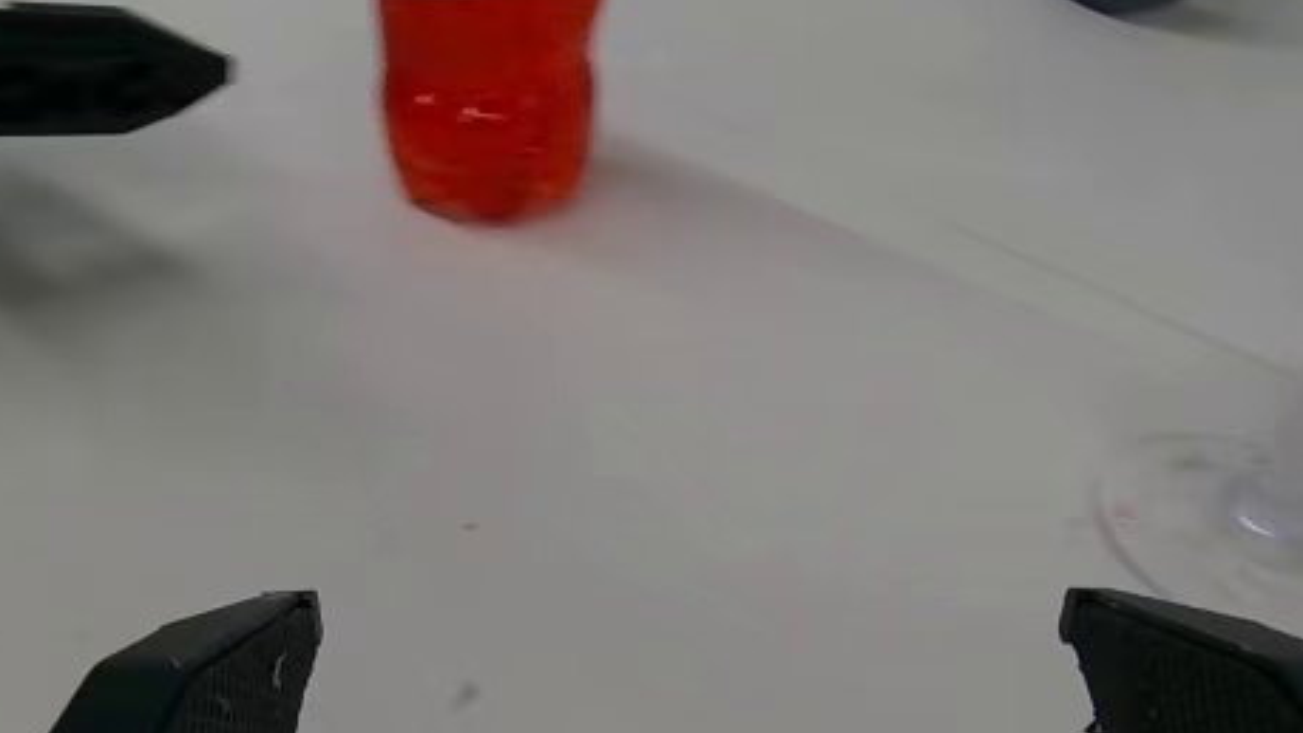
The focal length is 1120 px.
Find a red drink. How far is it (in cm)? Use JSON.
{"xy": [489, 18], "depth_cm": 28.8}
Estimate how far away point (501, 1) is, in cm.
28.7
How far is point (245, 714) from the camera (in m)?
0.084
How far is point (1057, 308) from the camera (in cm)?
30.8
